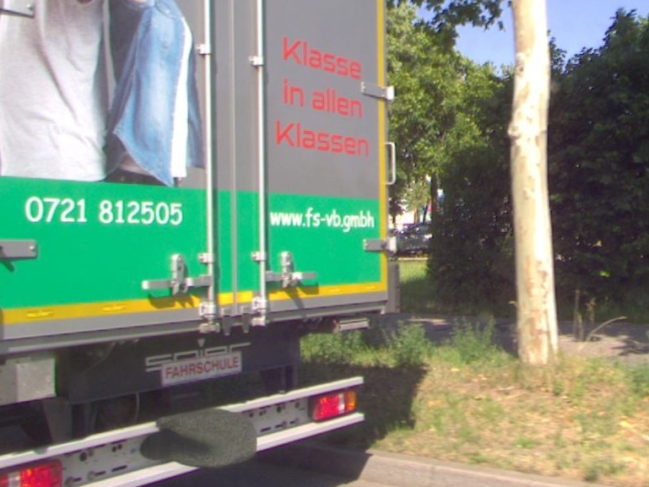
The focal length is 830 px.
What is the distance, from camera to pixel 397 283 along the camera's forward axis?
188 inches

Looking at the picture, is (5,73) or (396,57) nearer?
(5,73)

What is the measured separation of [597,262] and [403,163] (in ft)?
29.9

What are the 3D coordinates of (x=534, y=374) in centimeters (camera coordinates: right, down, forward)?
(172, 104, 663)

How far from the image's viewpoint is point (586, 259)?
42.8 ft

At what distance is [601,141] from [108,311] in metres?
10.3

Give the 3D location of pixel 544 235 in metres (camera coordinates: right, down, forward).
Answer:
(1.81, -0.06, 6.62)

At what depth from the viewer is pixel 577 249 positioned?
1348 cm

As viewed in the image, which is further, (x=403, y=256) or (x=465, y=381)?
(x=465, y=381)

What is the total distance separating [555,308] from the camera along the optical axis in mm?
6686

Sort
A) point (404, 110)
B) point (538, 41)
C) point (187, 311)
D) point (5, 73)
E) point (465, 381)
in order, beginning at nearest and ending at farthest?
point (5, 73), point (187, 311), point (404, 110), point (538, 41), point (465, 381)

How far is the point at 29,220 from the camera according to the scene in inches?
130

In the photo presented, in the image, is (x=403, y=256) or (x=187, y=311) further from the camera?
(x=403, y=256)

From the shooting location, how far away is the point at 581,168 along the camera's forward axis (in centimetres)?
1244

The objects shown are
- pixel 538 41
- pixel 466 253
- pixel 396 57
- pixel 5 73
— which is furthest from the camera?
pixel 466 253

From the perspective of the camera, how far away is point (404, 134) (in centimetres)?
496

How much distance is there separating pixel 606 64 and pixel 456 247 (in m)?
4.57

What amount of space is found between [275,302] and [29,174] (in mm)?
1277

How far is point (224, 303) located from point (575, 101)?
998 centimetres

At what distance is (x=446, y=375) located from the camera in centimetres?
799

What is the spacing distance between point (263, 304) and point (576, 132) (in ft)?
35.3

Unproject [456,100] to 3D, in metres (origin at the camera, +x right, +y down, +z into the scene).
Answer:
(3.92, -4.09, 24.30)

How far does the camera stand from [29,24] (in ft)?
10.9
